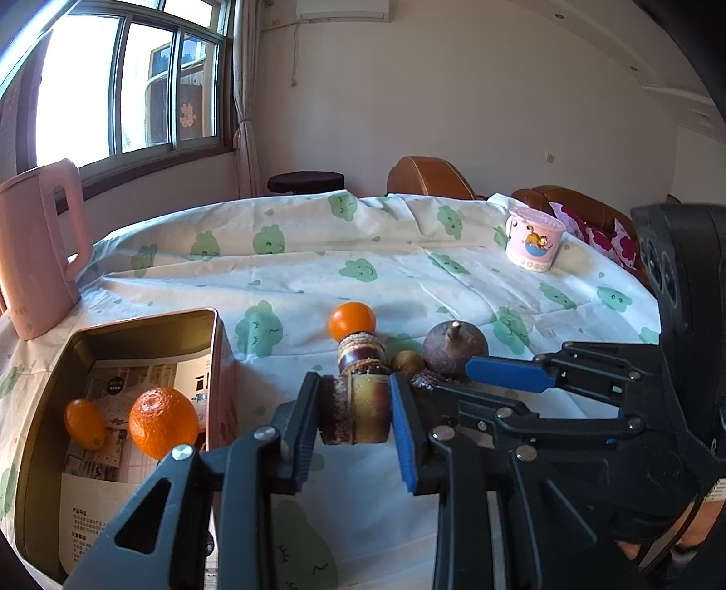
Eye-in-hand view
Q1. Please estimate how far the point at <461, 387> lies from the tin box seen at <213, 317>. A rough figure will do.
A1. Somewhere around 7 inches.

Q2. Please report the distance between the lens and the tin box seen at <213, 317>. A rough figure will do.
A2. It's about 7 inches away.

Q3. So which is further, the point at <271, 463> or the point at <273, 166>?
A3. The more distant is the point at <273, 166>.

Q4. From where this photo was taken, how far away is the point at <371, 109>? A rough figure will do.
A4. About 75 inches from the camera.

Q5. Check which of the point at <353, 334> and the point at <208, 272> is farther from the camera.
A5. The point at <208, 272> is the more distant one.

